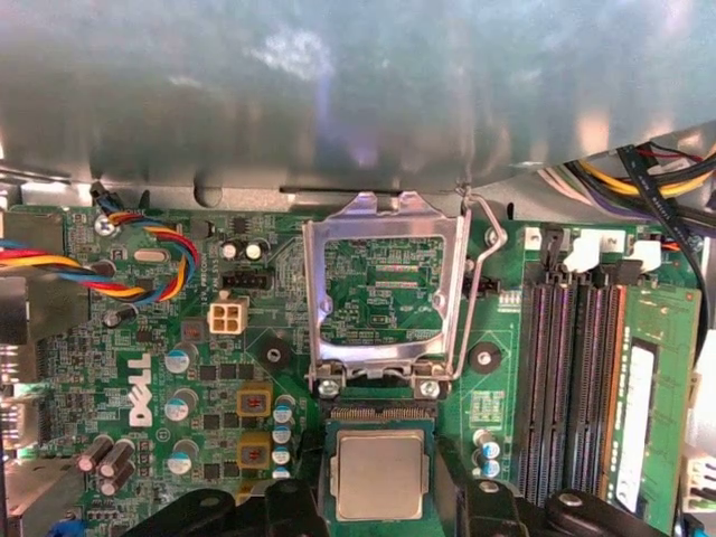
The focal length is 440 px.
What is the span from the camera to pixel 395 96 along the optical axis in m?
0.045

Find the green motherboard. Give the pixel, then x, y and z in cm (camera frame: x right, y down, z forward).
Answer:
[157,370], at (-7.0, 3.4, 15.4)

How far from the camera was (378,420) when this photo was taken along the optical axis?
0.152 meters

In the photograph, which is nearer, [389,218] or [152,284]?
[389,218]

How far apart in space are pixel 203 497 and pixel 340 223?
0.076 m

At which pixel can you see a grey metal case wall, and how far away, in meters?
[336,91], 0.044 meters

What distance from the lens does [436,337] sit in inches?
5.94

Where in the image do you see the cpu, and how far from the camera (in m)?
(379, 473), 0.148 m

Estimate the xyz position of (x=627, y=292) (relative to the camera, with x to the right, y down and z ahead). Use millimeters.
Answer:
(91, 6, 149)

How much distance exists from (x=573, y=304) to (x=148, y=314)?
5.83 inches

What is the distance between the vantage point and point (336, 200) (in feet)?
0.519

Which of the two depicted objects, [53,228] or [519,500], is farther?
[53,228]

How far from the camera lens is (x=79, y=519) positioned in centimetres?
15.5

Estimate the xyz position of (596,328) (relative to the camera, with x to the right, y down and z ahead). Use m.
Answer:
(0.084, 0.019, 0.155)

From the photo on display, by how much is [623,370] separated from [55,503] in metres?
0.192

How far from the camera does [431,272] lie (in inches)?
6.16

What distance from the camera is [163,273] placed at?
0.493 ft

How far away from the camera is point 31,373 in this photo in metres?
0.145

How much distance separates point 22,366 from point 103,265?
0.042m

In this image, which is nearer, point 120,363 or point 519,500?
point 519,500
